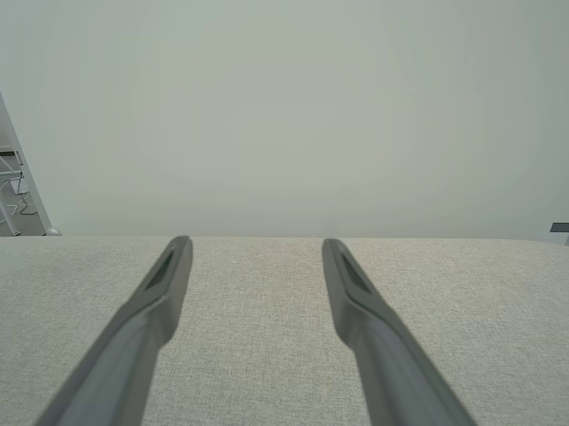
<question>is pixel (542, 235) further away than 50 cm from cam
Write 1 for yes and 0 for no.</question>
<answer>1</answer>
<question>is pixel (389, 141) further away than 100 cm from cam
Write 1 for yes and 0 for no.</question>
<answer>0</answer>
<question>is pixel (72, 255) further away than 30 cm from cam
Write 1 for yes and 0 for no.</question>
<answer>1</answer>
<question>is pixel (389, 424) further away than 3 cm from cam
Write 1 for yes and 0 for no.</question>
<answer>1</answer>
